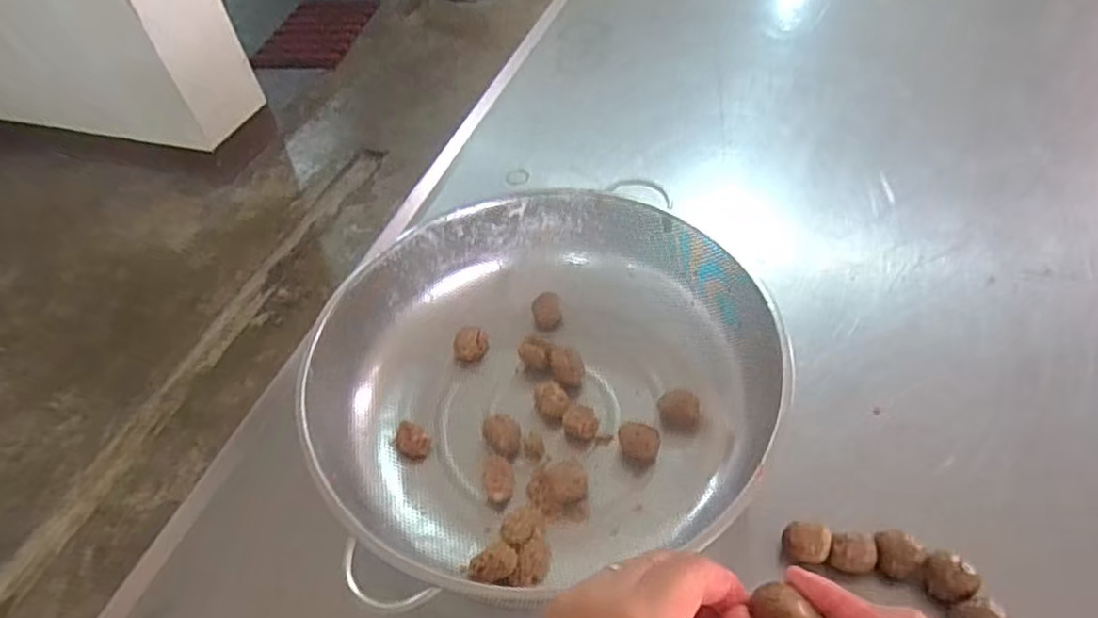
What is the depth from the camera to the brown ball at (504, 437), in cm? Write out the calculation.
Edge pixels: (503, 414), (503, 456)
True size across the line of sight ≈ 3.9 cm
Apparent size = 456 - 414 = 42 px
Focal length ≈ 650 px
Depth = focal length * true size / apparent size = 650 * 3.9 / 42 = 60.4 cm
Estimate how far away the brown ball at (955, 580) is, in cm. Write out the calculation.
Edge pixels: (922, 579), (982, 579)
True size across the line of sight ≈ 4.5 cm
Apparent size = 982 - 922 = 60 px
Depth = focal length * true size / apparent size = 650 * 4.5 / 60 = 48.8 cm
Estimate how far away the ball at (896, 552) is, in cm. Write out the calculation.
Edge pixels: (877, 554), (926, 554)
True size across the line of sight ≈ 3.8 cm
Apparent size = 926 - 877 = 49 px
Depth = focal length * true size / apparent size = 650 * 3.8 / 49 = 50.4 cm
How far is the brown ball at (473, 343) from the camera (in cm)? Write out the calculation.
Edge pixels: (470, 326), (470, 364)
True size across the line of sight ≈ 3.9 cm
Apparent size = 364 - 326 = 38 px
Depth = focal length * true size / apparent size = 650 * 3.9 / 38 = 66.7 cm
